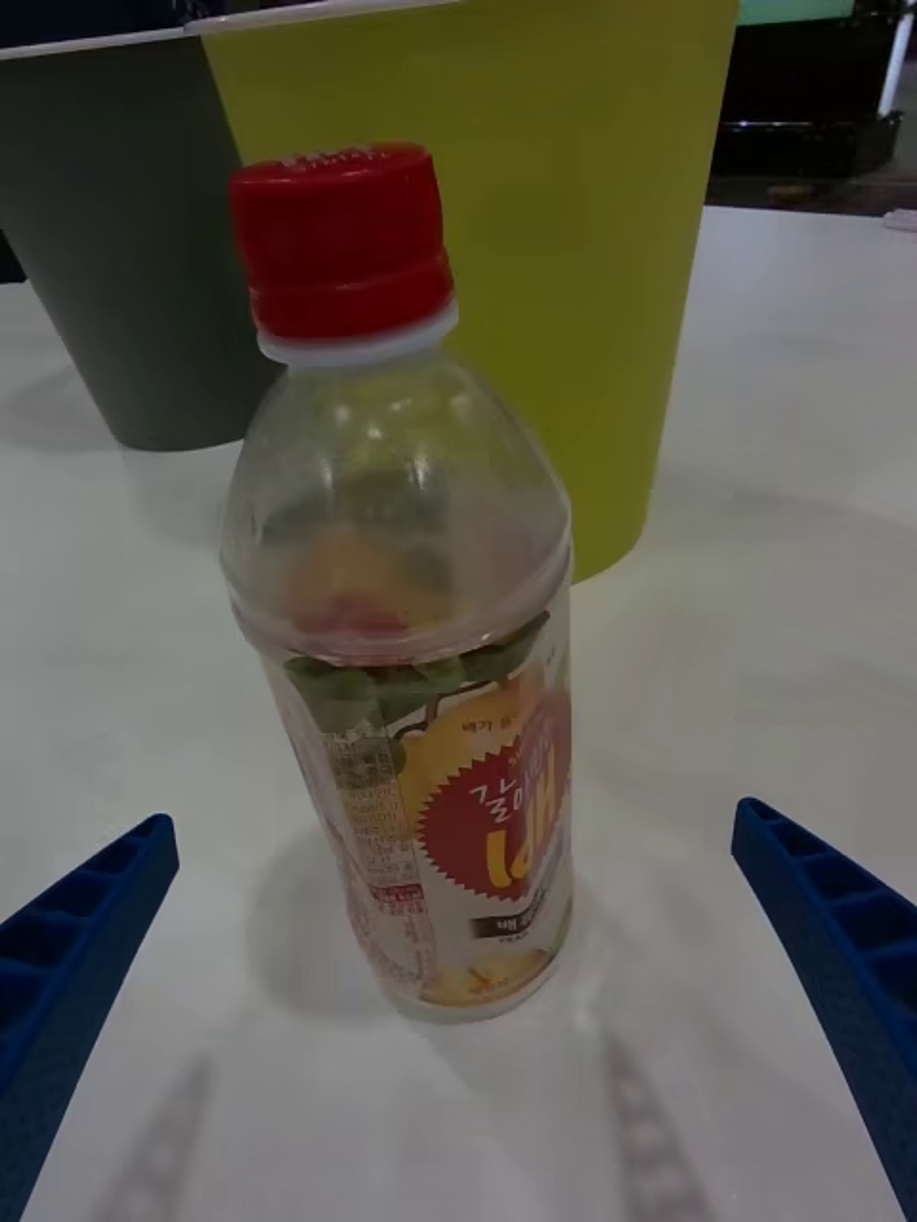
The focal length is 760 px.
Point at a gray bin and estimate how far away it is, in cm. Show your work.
Position in the image: (132, 249)
Edges: (93, 52), (167, 452)
Size in pixels = sqrt((167 - 93)^2 + (452 - 52)^2) = 407 px
Actual size: about 22.6 cm
Distance = focal length * actual size / size in pixels = 760 * 22.6 / 407 = 42.2 cm
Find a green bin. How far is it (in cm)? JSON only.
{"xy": [556, 249], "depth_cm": 25.2}
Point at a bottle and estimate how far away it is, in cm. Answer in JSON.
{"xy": [409, 671], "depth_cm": 12.5}
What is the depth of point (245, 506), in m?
0.124
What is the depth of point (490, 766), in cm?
14.5
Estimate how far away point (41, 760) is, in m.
0.304
